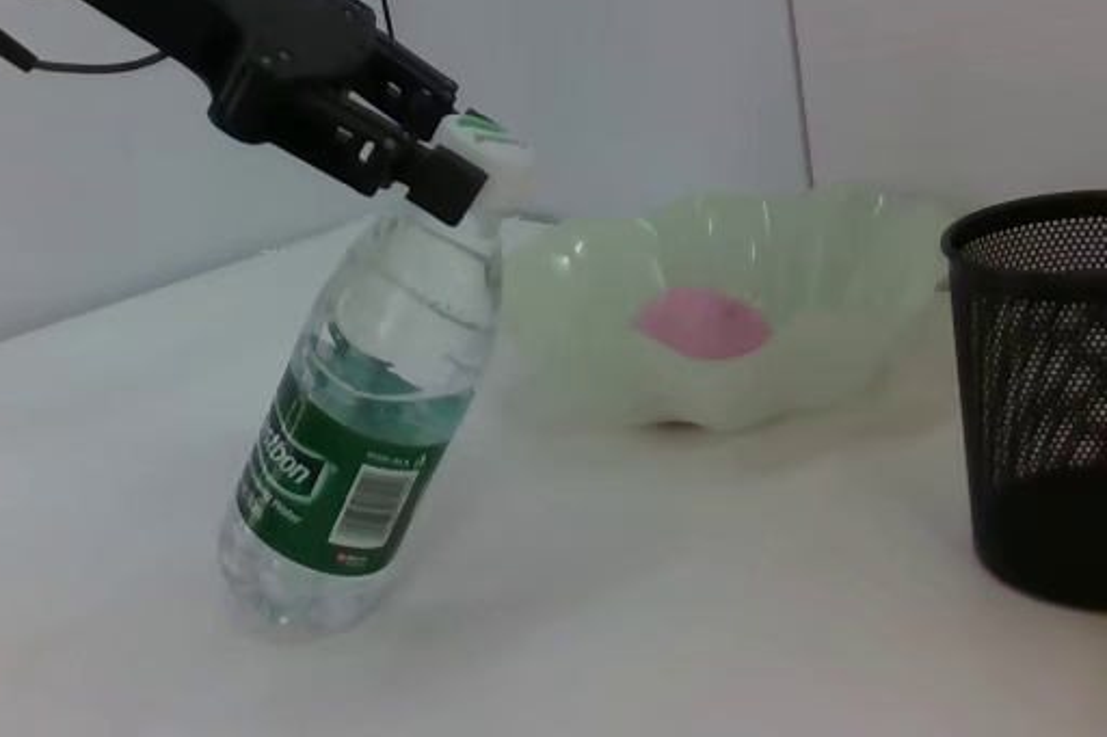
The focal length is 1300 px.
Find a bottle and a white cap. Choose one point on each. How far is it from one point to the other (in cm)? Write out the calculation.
Bottle: at (394, 349), depth ≈ 40.7 cm
White cap: at (481, 141), depth ≈ 40.6 cm
Difference across the image ≈ 7.0 cm
Depth difference = 40.7 - 40.6 = 0.1 cm
Distance = √(difference across the image² + depth difference²) = √(7.0² + 0.1²) = 7.0 cm
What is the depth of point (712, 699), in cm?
37.5
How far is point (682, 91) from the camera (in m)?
0.779
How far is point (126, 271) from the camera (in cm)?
94.9
